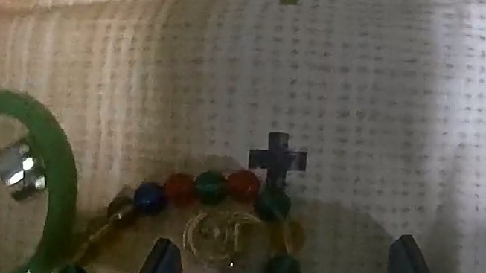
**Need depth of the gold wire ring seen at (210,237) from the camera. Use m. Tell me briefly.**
The distance between the lens and the gold wire ring seen at (210,237) is 0.122 m.

